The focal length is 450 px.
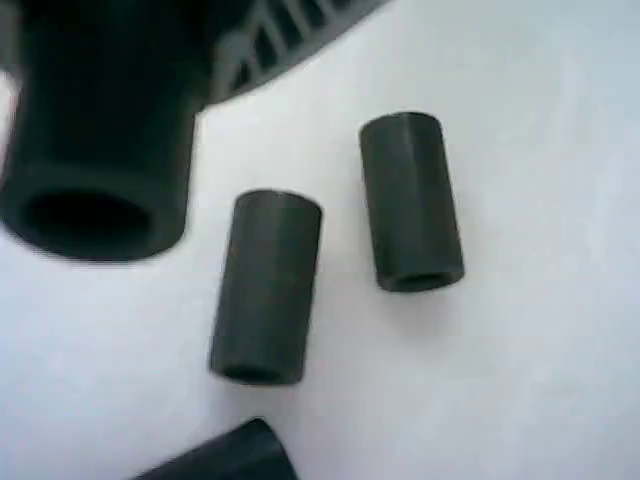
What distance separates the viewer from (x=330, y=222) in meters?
0.224

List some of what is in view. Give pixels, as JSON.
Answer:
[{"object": "sleeve", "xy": [95, 139]}]

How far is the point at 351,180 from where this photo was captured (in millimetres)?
218
